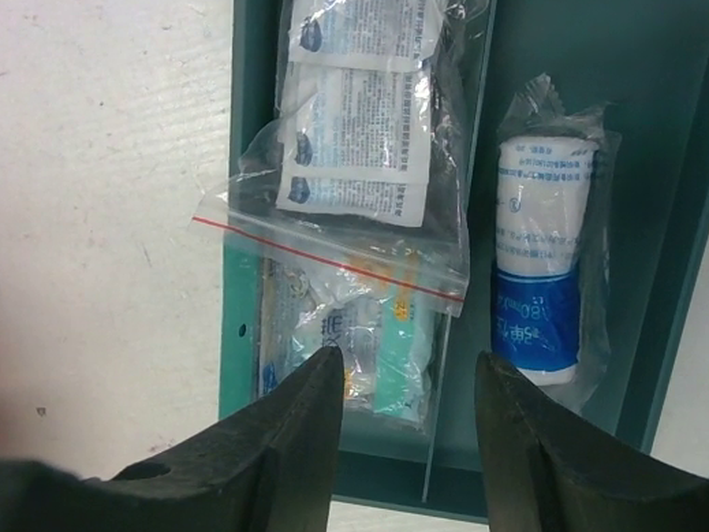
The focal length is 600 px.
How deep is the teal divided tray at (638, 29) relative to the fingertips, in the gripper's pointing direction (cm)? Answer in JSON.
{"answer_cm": 10.8}
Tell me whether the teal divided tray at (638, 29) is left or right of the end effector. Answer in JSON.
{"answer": "right"}
